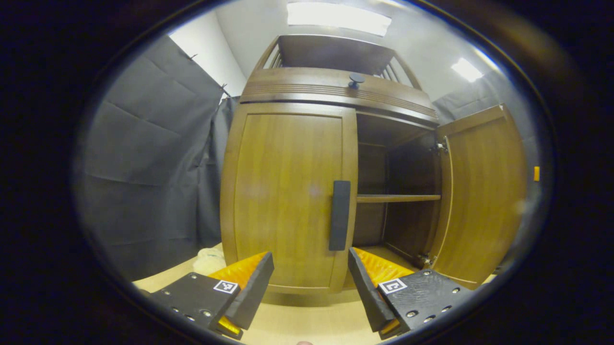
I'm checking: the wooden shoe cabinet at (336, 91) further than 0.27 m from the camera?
yes
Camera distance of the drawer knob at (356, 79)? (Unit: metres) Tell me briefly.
Roughly 0.306 m.
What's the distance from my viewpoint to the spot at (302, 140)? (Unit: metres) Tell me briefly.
Somewhere near 0.323 m.
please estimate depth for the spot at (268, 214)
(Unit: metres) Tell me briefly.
Depth: 0.320 m.
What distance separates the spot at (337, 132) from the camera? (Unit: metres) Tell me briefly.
Estimated at 0.326 m.
